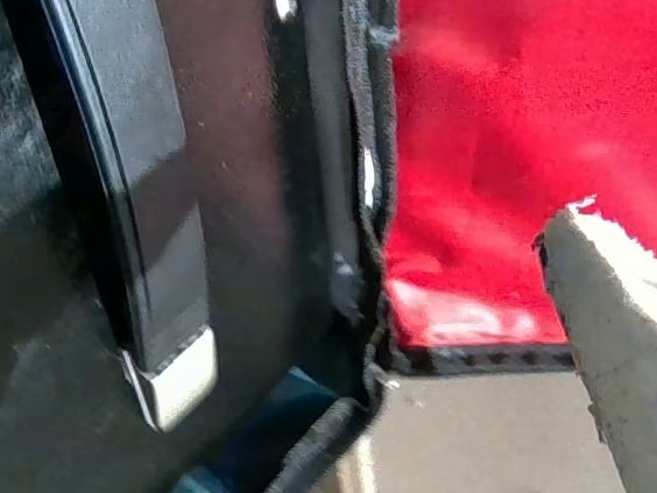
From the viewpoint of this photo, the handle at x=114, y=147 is 18 centimeters away.
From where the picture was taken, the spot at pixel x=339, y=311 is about 30 centimeters away.
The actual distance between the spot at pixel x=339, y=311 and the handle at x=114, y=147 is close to 14 centimeters.
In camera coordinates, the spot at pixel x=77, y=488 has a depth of 22 centimeters.
